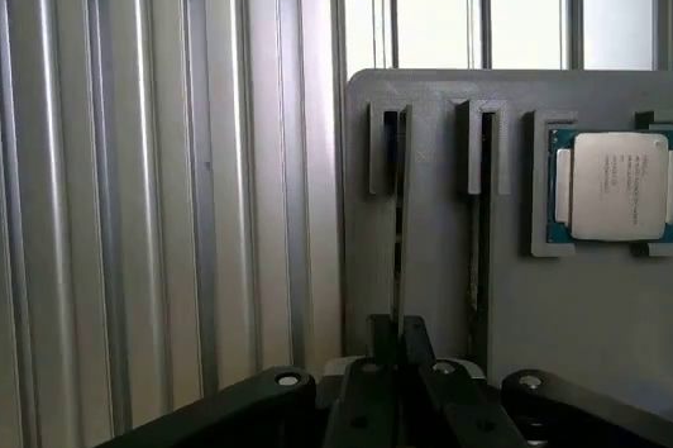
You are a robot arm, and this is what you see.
[INFO] the processor chip seen at (615, 184) width, estimated: 3.7 cm
[INFO] the slatted table seen at (142, 196) camera depth: 21.0 cm
[INFO] Euclidean distance the grey holder seen at (583, 360) to the processor chip seen at (615, 184): 7.5 cm
